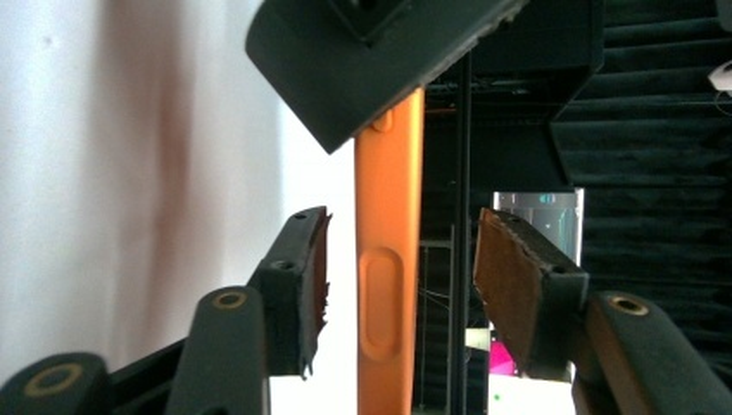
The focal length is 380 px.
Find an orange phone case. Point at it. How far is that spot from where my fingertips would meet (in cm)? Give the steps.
Where the fingertips would meet: pixel (395, 229), depth ≈ 11.2 cm
Orange phone case: pixel (389, 142), depth ≈ 6.8 cm
Ahead = object depth - fingertip depth = 6.8 - 11.2 = -4.4 cm
Right of the fingertips ≈ -0.5 cm
Down from the fingertips ≈ -1.8 cm
Distance = √(ahead² + right² + down²) = √((-4.4)² + (-0.5)² + (-1.8)²) = 4.8 cm
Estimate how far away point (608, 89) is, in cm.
189.8
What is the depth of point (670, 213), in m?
1.886
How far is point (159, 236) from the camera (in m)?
0.124
